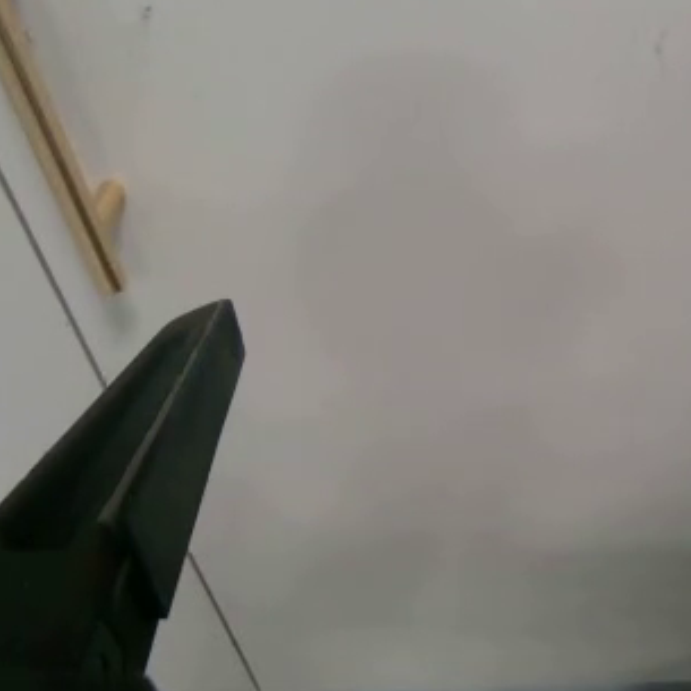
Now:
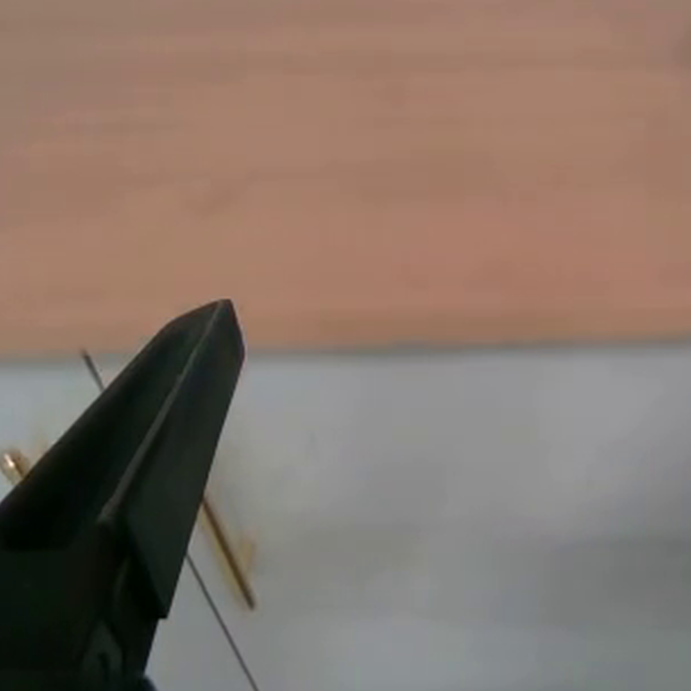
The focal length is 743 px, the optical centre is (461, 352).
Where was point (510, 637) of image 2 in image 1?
[516, 445]
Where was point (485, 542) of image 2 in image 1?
[476, 182]
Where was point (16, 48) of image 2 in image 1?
out of view
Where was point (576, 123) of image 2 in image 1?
out of view
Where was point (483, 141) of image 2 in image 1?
out of view
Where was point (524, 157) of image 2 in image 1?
out of view
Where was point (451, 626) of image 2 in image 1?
[428, 416]
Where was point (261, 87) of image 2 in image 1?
out of view
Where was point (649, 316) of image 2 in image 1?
out of view
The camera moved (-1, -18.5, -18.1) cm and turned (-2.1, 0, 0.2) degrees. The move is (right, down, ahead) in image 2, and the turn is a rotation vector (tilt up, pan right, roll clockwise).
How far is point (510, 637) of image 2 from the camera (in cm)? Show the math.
In image 1: (516, 445)
Lens distortion: small
Without the rotation = (516, 445) rotated by (2.1, 0, -0.2) degrees = (516, 417)
Parallax in y = 417 - 637 = -220 px
Pixels from centre = 417 - 352 = 65 px
Depth = (focal length · move down - pixels from centre · move ahead) / parallax = (743 · (-18.5) - 65 · (-18.1)) / (-220) = (-13745.5 - (-1176.5)) / (-220) = -12569 / (-220) = 57.1 cm
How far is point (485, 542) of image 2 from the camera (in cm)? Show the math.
In image 1: (476, 182)
Lens distortion: small
Without the rotation = (476, 182) rotated by (2.1, 0, -0.2) degrees = (475, 153)
Parallax in y = 153 - 542 = -389 px
Pixels from centre = 153 - 352 = -199 px
Depth = (focal length · move down - pixels from centre · move ahead) / parallax = (743 · (-18.5) - (-199) · (-18.1)) / (-389) = (-13745.5 - 3601.9) / (-389) = -17347.4 / (-389) = 44.6 cm
